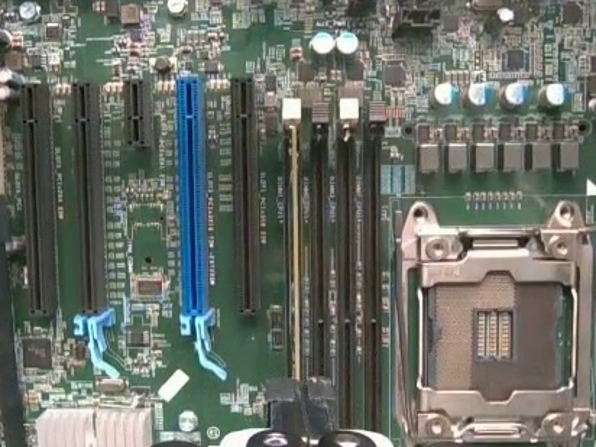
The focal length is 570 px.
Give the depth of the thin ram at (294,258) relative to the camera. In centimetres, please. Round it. It's 22 centimeters away.
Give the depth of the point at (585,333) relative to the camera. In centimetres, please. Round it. It's 23 centimeters away.
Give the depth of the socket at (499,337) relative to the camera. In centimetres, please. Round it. It's 23 centimeters away.
